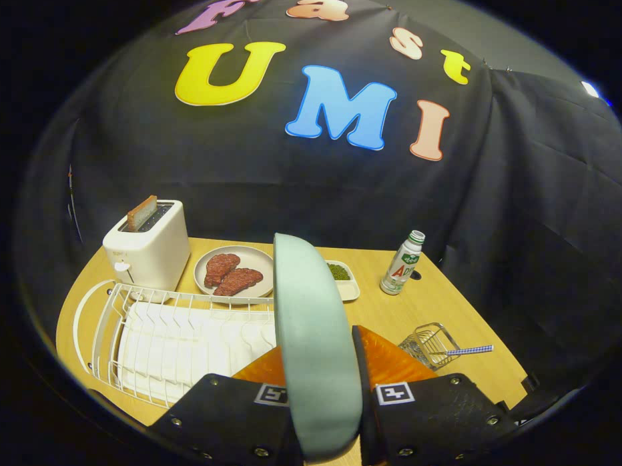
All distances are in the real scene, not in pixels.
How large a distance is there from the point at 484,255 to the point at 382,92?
2.969 feet

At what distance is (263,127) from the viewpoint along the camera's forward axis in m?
0.583

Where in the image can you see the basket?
(432, 343)

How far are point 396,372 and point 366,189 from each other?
0.768 meters

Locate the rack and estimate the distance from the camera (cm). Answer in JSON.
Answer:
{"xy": [171, 343], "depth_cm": 27.7}

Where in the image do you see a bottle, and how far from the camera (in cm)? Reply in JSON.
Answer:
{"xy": [402, 265], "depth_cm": 48.8}

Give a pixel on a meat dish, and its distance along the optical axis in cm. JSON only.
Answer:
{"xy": [234, 273], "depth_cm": 48.0}

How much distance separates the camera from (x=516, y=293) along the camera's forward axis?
1.883ft

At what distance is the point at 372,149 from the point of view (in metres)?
0.705

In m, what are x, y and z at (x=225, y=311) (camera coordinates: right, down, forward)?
(-0.172, 0.172, 0.381)

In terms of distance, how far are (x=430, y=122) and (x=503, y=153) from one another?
406 millimetres

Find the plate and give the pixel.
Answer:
(312,329)

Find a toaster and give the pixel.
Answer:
(148,253)

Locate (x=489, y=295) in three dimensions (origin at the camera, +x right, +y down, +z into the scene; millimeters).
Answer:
(805, 319, 710)

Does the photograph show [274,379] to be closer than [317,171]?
Yes

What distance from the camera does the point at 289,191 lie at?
706 millimetres

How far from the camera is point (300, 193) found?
0.719 meters

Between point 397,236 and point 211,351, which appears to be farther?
point 397,236

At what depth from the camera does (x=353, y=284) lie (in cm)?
53.1

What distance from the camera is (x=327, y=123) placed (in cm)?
62.4

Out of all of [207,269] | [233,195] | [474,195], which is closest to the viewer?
[207,269]

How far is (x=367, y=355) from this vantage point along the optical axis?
0.088m

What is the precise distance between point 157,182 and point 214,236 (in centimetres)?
30.0
